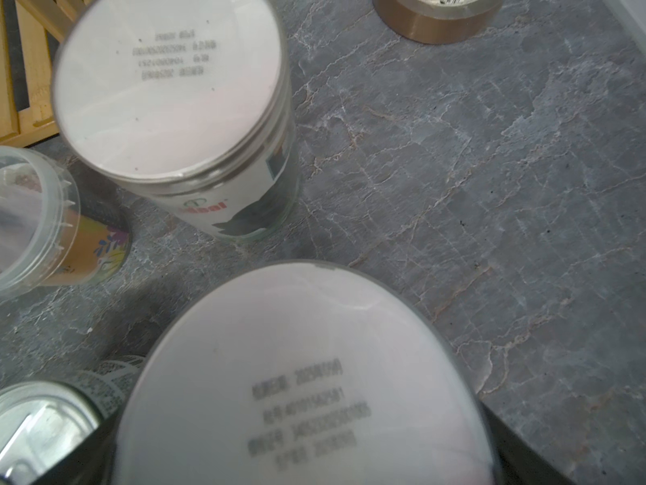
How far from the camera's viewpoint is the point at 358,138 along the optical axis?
19.6 cm

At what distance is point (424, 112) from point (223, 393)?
0.676ft

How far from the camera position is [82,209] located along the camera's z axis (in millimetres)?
131

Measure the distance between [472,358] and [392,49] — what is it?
209mm

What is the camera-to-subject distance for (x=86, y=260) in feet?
0.460

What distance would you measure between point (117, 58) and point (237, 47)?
0.045 meters

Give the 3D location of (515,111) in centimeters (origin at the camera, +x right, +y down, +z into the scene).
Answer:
(13.4, -8.6, 20.3)

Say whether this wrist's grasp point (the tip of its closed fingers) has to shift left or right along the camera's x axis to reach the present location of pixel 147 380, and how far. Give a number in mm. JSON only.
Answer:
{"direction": "left", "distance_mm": 36}

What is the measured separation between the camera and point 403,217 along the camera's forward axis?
18.6 cm

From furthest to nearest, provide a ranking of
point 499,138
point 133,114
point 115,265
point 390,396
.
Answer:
point 499,138
point 115,265
point 133,114
point 390,396

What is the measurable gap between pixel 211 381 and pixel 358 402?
3.6 cm

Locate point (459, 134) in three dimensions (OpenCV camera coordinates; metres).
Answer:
(0.094, -0.071, 0.198)

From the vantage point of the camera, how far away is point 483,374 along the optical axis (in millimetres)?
170

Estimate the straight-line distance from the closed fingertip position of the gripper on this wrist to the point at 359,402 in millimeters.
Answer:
37

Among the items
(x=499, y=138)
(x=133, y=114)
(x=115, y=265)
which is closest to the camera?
(x=133, y=114)

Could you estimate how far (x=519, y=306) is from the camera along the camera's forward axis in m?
0.178

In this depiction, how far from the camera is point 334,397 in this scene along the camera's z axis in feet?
0.216

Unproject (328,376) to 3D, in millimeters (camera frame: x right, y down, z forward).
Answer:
(1, 30, 67)

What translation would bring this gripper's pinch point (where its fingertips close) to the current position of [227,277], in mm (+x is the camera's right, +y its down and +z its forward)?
(-55, -27, 79)

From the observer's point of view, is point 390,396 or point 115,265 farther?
point 115,265

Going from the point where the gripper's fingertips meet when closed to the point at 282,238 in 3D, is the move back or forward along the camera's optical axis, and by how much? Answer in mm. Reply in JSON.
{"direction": "forward", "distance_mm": 85}

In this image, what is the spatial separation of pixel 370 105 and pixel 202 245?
0.152 m

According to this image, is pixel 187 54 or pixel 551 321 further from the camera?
pixel 551 321

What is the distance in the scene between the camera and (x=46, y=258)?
0.380ft

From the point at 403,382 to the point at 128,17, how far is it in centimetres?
14.7

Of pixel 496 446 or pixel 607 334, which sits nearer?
pixel 496 446

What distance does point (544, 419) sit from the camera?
6.57 inches
